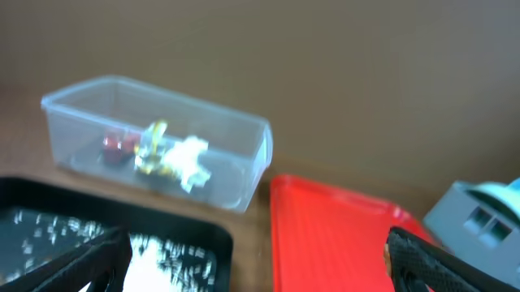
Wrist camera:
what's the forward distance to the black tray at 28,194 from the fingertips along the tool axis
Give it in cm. 16.8 cm
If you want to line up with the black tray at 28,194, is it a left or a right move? left
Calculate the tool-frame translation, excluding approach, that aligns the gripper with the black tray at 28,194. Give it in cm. left 26.1 cm and down 10.5 cm
